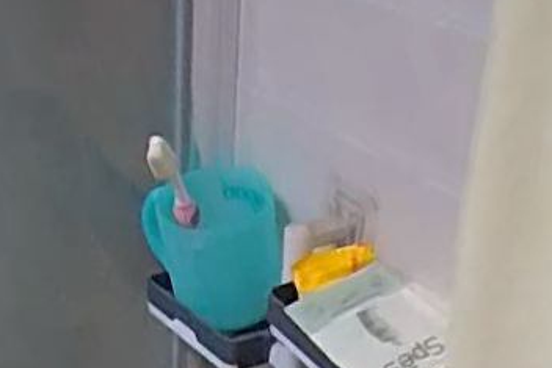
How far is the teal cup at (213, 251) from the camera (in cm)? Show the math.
Opposite edges: (218, 165), (218, 331)
Real span ≈ 13.0 cm
Apparent span = 331 - 165 = 166 px
Focal length ≈ 960 px
Depth = focal length × real span / apparent span = 960 × 13.0 / 166 = 75.2 cm
